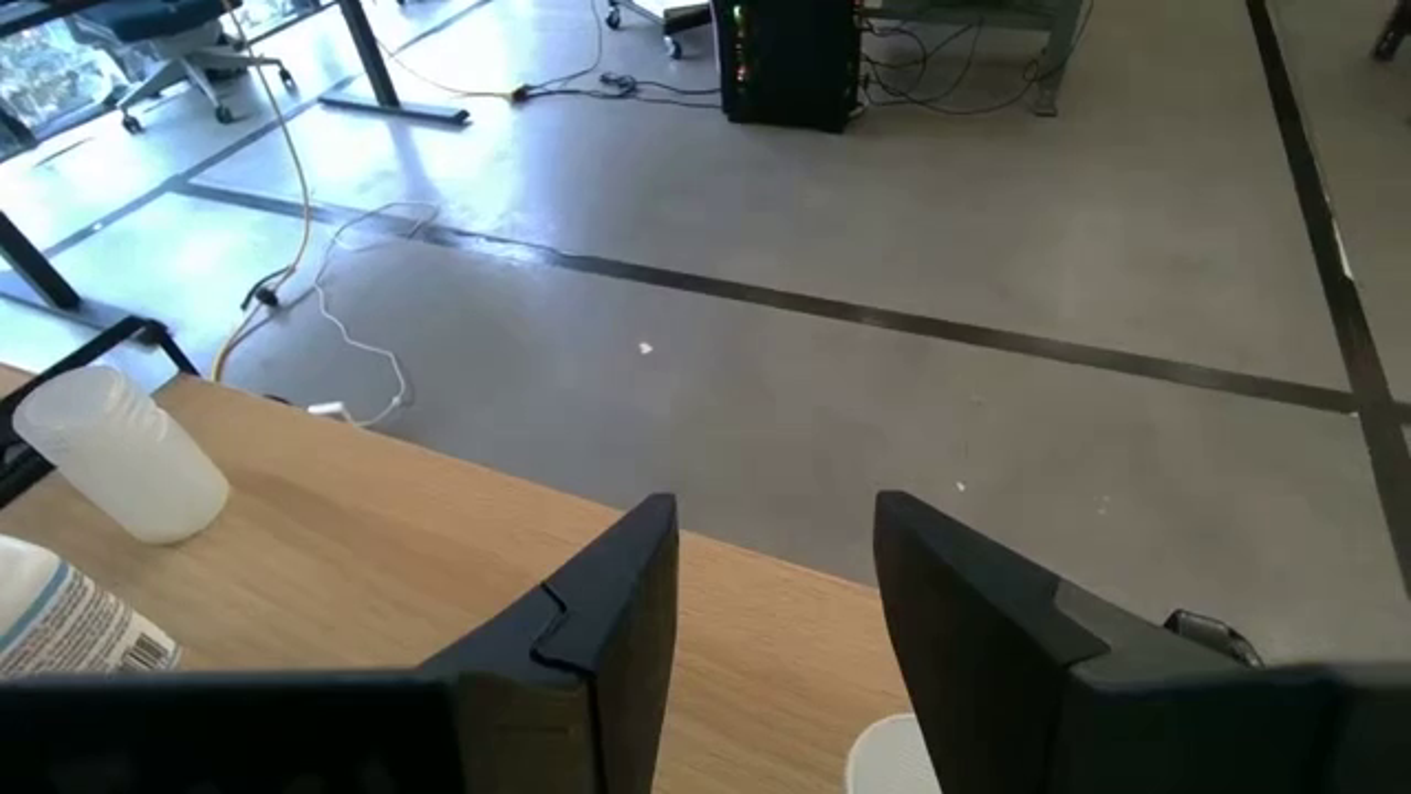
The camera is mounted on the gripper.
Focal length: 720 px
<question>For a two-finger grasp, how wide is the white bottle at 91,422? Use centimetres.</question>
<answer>3.6 cm</answer>
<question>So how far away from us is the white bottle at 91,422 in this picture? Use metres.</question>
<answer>0.220 m</answer>
